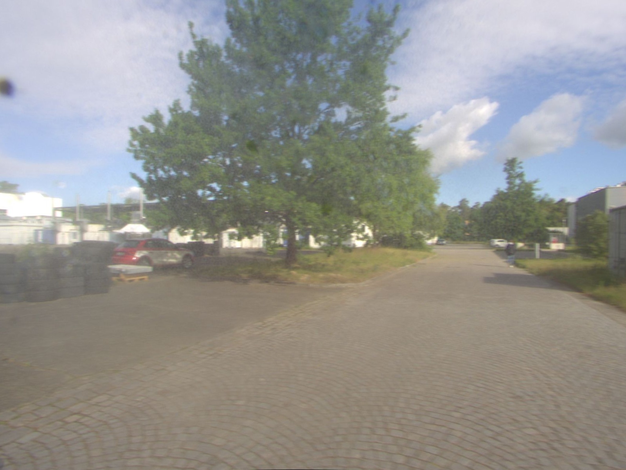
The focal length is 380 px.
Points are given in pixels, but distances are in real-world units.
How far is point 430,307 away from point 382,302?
1175 millimetres

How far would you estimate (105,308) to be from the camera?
7.96 meters

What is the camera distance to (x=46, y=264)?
887 centimetres

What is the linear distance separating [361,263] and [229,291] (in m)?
10.2

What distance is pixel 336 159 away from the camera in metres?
12.6

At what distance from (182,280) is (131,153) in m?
4.59

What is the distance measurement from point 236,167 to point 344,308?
7510mm

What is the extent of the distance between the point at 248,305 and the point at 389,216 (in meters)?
21.8

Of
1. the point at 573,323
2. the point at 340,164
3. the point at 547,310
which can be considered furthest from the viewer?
the point at 340,164

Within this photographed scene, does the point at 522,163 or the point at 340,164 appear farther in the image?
the point at 522,163

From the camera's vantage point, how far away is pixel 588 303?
9.63 metres

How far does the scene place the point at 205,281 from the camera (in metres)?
13.4

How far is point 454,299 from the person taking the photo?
10.2 meters

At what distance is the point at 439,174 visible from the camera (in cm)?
3953

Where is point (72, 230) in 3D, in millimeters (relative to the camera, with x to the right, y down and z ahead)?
(-45675, -778, 70957)

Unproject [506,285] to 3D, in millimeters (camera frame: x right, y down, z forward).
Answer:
(6512, 1645, 13265)

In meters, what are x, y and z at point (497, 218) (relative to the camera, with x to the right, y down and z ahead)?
(30.51, -2.59, 65.22)

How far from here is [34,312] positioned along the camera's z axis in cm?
736

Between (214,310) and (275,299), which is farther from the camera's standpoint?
(275,299)

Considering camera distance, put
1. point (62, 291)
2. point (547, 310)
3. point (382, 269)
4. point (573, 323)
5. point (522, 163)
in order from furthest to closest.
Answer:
1. point (522, 163)
2. point (382, 269)
3. point (62, 291)
4. point (547, 310)
5. point (573, 323)

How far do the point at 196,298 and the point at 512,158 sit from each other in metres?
63.4

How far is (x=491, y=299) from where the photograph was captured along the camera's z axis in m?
10.2

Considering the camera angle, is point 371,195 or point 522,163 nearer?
point 371,195
